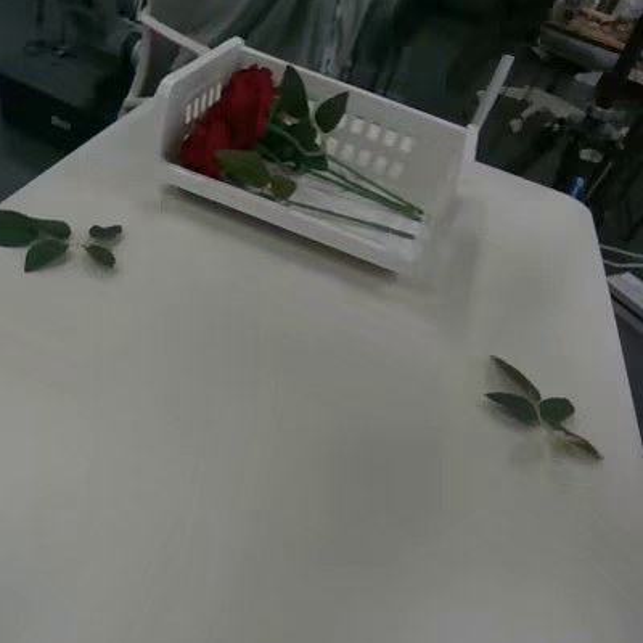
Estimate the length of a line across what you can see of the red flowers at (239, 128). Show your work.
True size ≈ 7.2 cm
Edge pixels: (211, 106), (258, 142)
Size in pixels = √((258 − 211)² + (142 − 106)²) = 59 px
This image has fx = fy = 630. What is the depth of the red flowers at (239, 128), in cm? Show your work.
Depth = focal length × true size ÷ size in pixels = 630 × 7.2 ÷ 59 = 76.9 cm
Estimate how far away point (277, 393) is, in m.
0.571
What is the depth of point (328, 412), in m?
0.570
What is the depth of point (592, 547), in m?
0.531
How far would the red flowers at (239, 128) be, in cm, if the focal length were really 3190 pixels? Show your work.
Depth = focal length × true size ÷ size in pixels = 3190 × 7.2 ÷ 59 = 389.3 cm
